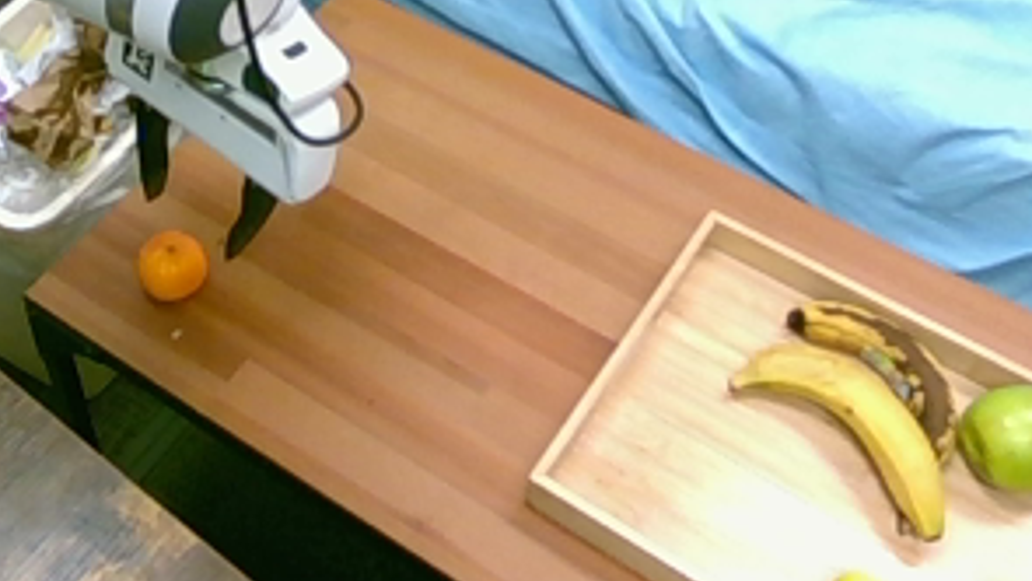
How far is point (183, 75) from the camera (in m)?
1.021
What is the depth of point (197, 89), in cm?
101.4
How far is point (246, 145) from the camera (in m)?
1.003
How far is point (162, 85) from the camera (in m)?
1.037
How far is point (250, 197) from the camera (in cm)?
103.6
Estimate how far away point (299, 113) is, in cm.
95.8
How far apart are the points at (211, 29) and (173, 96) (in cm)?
20.9
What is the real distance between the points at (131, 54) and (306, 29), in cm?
14.8
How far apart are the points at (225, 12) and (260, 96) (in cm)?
13.0
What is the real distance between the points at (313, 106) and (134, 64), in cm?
16.4
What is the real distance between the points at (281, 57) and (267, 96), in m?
0.028
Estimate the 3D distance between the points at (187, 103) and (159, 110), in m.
0.044
